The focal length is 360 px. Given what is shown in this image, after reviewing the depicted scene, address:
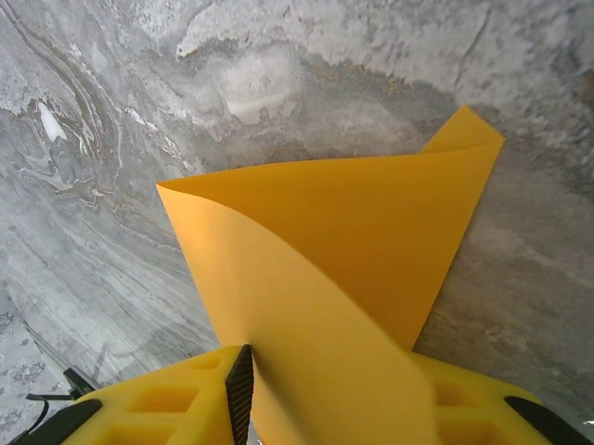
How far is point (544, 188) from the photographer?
2.14 inches

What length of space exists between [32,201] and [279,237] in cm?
23.6

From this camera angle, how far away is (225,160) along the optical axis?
98mm

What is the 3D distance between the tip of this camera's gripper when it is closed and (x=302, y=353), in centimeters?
0.2

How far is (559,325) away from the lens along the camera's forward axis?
0.204 ft

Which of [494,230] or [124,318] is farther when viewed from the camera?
[124,318]

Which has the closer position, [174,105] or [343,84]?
[343,84]

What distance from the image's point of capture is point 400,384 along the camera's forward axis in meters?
0.07

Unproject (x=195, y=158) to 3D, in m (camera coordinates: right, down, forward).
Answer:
(-0.030, -0.019, 0.106)

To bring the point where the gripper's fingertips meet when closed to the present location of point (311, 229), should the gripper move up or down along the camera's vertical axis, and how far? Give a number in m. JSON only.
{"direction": "up", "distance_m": 0.034}

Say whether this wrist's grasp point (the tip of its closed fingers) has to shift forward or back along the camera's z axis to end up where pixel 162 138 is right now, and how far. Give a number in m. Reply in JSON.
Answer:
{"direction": "forward", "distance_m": 0.019}

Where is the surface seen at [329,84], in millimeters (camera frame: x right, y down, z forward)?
(6, -26, 69)

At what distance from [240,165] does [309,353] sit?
52 millimetres

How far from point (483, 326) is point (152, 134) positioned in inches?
4.17

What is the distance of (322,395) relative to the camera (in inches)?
3.82

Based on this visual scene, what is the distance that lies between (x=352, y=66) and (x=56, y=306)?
16.16 inches

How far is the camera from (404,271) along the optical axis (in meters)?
0.07

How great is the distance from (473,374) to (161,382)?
61 millimetres

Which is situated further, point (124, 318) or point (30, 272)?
point (30, 272)

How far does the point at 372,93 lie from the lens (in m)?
0.07

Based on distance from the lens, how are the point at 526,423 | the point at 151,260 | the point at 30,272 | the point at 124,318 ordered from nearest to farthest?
the point at 526,423
the point at 151,260
the point at 124,318
the point at 30,272

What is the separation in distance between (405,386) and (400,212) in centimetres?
3.4

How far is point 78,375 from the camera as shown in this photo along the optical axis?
19.64 inches

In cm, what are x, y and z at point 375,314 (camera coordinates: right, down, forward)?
(1.7, 2.1, 8.1)

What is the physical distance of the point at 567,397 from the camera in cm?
6.7

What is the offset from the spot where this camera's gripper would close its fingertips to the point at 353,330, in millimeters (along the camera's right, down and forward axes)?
(12, -11, -10)

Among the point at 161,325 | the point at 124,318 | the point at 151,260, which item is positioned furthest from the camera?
the point at 124,318
